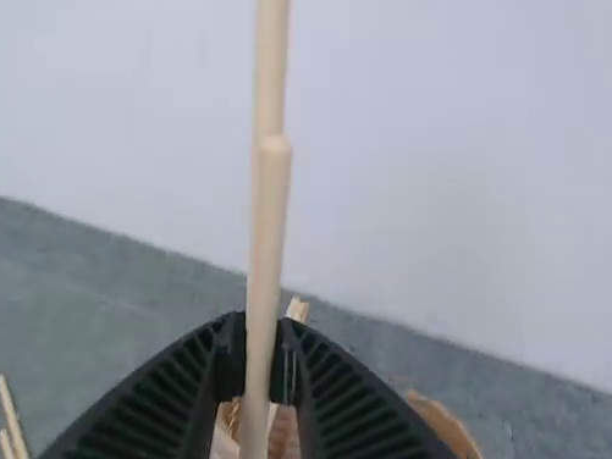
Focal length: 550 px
Let me know the depth of the surface at (x=213, y=162). [cm] Just the number.
53.0
Calculate the distance from the surface at (x=194, y=143) to the surface at (x=241, y=228). [cm] Just the number.
10.3
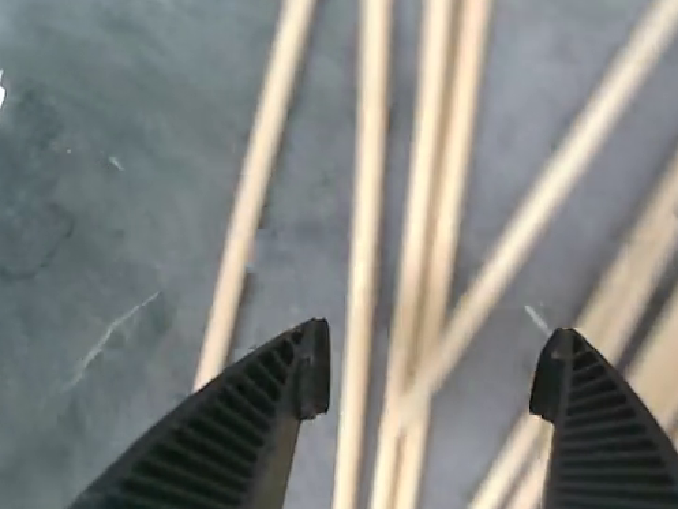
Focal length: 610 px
Let me know the depth of the surface at (x=424, y=274). [cm] Just the number.
15.7
Calculate the distance from the surface at (x=540, y=471) to the surface at (x=442, y=133). [cm] Just the number.
9.6
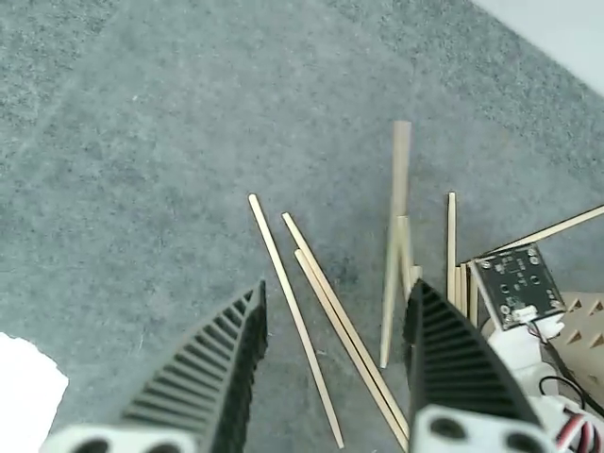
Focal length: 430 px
Let me know the depth of the surface at (x=214, y=367). [cm] Just the number.
9.1
Calculate the distance from the surface at (x=88, y=79) to the surface at (x=272, y=175). [cm] Just the number.
13.7
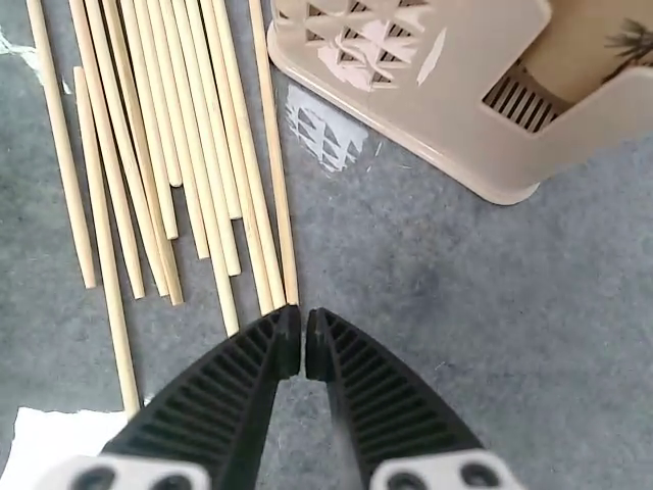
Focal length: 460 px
Let me know the depth of the surface at (x=566, y=112). [cm] Just the number.
14.4
Calculate the distance from the surface at (x=543, y=399) to the surface at (x=305, y=243). [cm] Just the number.
12.8
